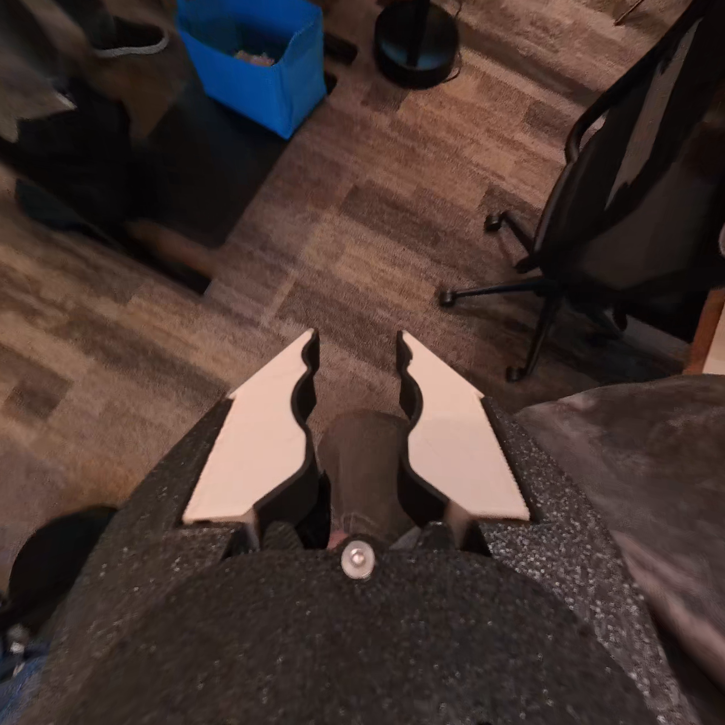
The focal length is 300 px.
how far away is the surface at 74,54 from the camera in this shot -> 1286 millimeters
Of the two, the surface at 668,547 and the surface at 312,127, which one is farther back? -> the surface at 312,127
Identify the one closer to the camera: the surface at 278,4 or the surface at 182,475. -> the surface at 182,475
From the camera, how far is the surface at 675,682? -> 43 millimeters
